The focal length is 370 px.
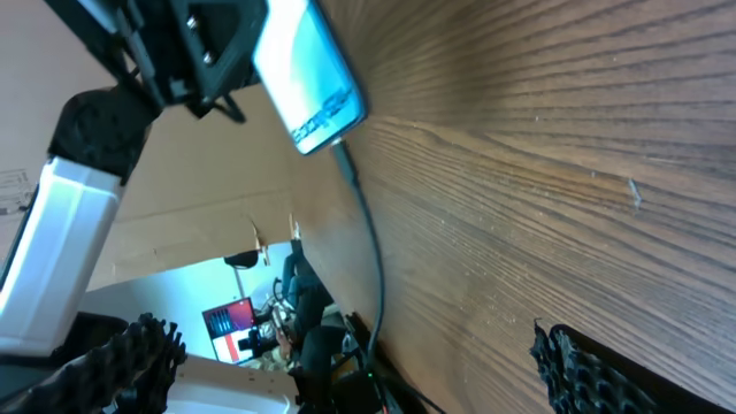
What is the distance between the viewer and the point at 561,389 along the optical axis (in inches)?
3.46

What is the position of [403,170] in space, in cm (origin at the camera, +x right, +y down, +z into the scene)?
(3.9, -3.5, 37.6)

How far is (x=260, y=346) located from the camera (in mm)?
2762

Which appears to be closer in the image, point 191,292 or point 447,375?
point 447,375

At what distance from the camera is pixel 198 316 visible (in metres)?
3.067

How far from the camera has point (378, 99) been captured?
387 millimetres

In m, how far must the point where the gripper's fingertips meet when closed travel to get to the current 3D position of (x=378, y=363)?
0.509

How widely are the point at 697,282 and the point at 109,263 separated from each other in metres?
1.075

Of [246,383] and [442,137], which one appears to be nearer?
[442,137]

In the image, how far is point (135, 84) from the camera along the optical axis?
30.2cm

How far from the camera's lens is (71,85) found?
748 millimetres

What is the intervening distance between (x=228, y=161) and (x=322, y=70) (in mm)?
836

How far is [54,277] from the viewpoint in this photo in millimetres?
319

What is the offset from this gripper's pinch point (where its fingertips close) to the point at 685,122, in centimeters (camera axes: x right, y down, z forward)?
(12.6, -6.7, 5.0)

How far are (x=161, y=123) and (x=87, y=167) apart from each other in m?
0.646

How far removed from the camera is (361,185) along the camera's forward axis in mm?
496

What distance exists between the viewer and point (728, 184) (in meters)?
0.137

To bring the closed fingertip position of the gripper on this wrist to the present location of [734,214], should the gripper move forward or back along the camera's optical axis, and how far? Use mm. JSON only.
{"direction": "forward", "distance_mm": 43}

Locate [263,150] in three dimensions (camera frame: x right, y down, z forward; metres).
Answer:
(-0.262, -0.144, 0.973)

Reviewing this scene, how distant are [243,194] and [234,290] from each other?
238.0 centimetres

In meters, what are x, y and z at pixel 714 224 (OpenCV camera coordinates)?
(0.136, 0.008, 0.144)

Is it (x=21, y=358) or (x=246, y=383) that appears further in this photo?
(x=246, y=383)

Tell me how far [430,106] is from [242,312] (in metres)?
3.064

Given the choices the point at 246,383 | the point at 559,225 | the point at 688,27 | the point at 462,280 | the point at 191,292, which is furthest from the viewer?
the point at 191,292

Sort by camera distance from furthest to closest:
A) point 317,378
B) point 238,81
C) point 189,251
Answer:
point 189,251
point 317,378
point 238,81

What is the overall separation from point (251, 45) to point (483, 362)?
30.4 centimetres

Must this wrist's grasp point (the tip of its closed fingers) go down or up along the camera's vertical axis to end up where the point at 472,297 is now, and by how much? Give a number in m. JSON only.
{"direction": "down", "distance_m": 0.043}
